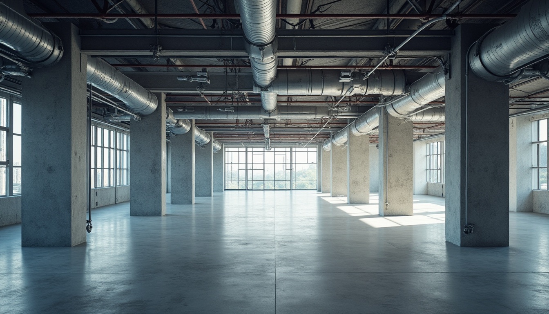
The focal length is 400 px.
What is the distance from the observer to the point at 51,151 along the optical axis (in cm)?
868

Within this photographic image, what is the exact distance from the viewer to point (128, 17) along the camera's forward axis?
25.2 feet

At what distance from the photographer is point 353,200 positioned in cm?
2141

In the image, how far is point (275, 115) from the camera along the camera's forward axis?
53.0ft

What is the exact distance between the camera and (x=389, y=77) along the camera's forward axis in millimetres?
11680

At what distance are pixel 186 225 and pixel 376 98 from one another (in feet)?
29.6

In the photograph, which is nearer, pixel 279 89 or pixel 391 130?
pixel 279 89

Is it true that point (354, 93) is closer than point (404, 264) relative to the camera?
No

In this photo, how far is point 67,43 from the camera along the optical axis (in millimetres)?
8750

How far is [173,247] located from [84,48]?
4902mm

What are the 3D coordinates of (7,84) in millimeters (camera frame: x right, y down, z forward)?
(-8074, -2202, 12141)

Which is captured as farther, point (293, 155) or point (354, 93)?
point (293, 155)

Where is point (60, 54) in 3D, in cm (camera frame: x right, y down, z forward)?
(-459, -220, 862)

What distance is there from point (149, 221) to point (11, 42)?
24.8 ft

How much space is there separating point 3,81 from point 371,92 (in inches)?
431

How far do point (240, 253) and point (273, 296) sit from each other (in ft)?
9.51

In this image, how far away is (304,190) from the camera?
125 feet

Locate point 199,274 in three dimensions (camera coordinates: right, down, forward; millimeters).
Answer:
(-1166, 1836, 6285)

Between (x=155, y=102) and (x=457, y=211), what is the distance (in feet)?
33.8

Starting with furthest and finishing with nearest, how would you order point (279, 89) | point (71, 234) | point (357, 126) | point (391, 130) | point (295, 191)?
point (295, 191)
point (357, 126)
point (391, 130)
point (279, 89)
point (71, 234)

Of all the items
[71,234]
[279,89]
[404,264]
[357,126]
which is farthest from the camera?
[357,126]

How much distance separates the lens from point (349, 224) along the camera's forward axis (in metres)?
12.6

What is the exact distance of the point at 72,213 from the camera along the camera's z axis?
28.5 feet
